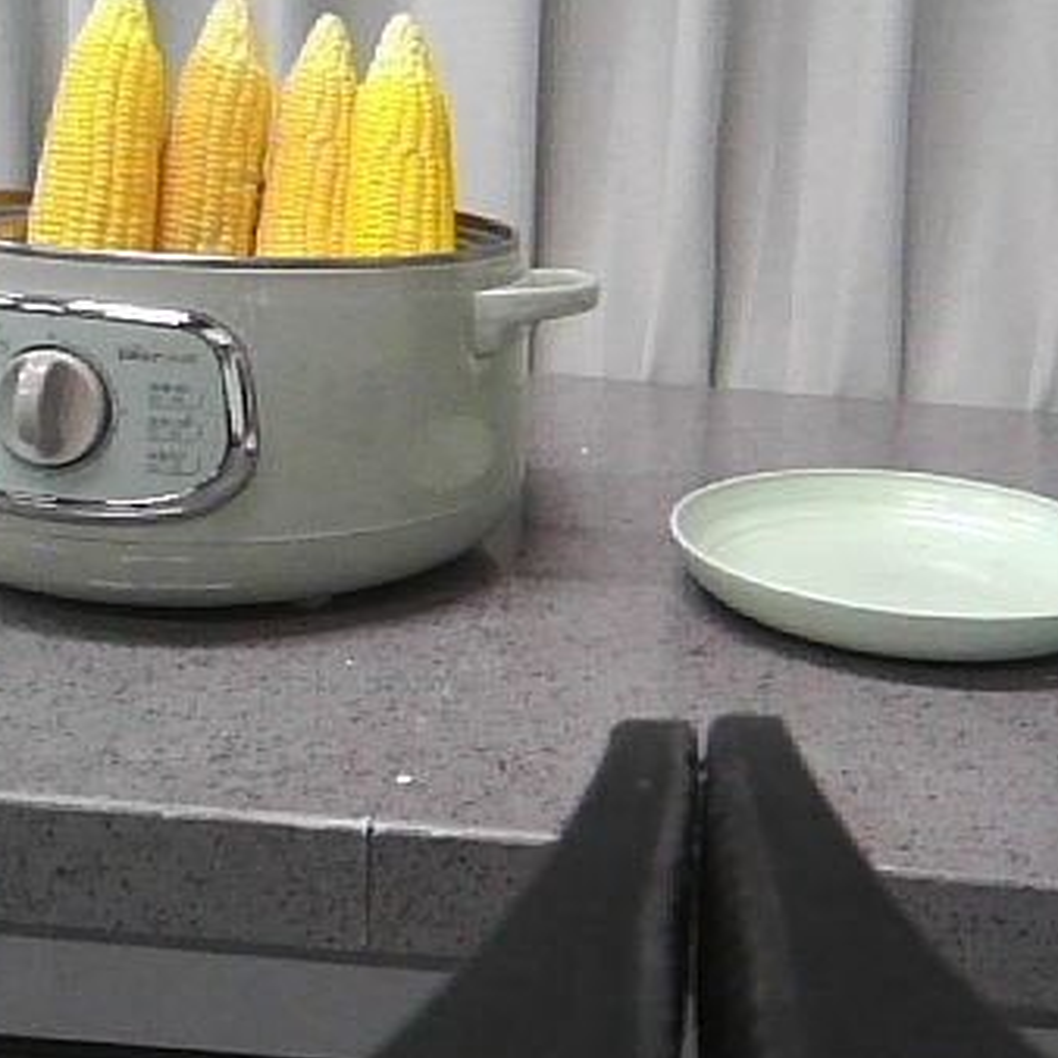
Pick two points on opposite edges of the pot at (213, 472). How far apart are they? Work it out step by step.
Actual size ≈ 12.2 cm
Opposite edges: (206, 604), (225, 257)
Size in pixels = √((225 - 206)² + (604 - 257)²) = 348 px
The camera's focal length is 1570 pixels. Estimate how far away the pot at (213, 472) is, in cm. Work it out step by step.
Distance = focal length · actual size / size in pixels = 1570 · 12.2 / 348 = 55.0 cm
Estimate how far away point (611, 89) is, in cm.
104.1
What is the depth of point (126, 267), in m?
0.516
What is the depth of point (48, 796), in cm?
44.2
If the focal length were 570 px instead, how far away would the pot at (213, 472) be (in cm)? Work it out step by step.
Distance = focal length · actual size / size in pixels = 570 · 12.2 / 348 = 20.0 cm
